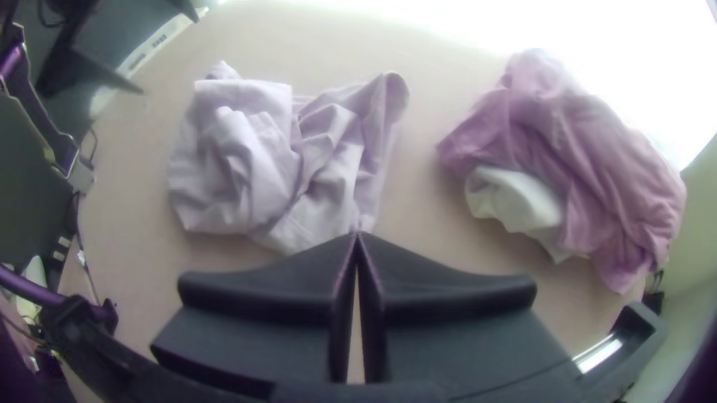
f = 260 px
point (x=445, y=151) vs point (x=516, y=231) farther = point (x=445, y=151)
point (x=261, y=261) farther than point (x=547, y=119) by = 55 mm
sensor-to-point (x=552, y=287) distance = 181 mm
